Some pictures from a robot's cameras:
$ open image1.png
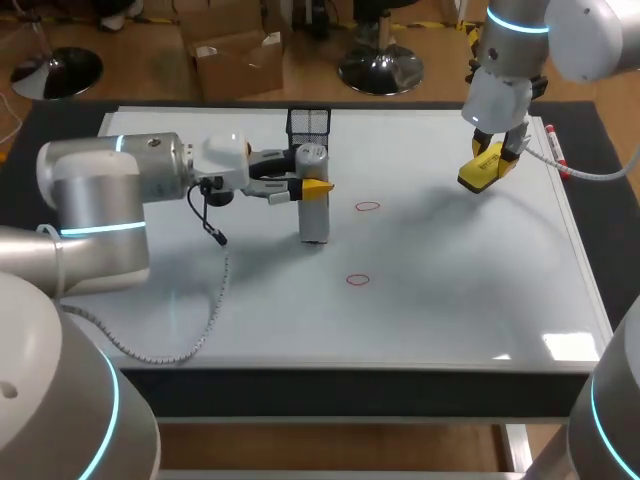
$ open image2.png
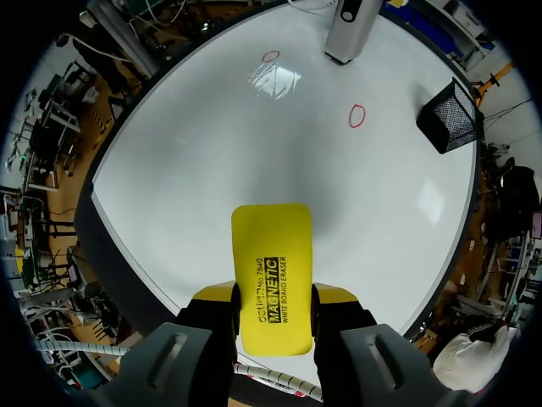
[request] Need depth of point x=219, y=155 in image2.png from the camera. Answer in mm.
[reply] approximately 197 millimetres
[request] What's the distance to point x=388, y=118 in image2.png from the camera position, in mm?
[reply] approximately 195 millimetres
